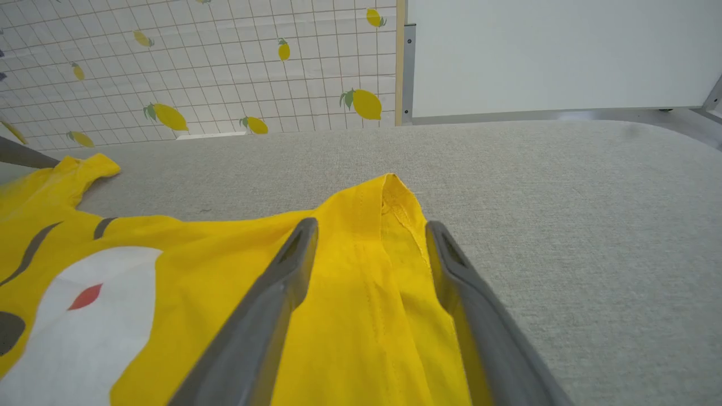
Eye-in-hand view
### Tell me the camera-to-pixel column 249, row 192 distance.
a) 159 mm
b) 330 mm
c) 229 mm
c)

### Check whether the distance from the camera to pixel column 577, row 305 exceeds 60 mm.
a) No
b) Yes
b)

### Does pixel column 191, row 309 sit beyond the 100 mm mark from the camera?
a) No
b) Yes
b)

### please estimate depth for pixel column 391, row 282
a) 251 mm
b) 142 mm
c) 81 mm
b)

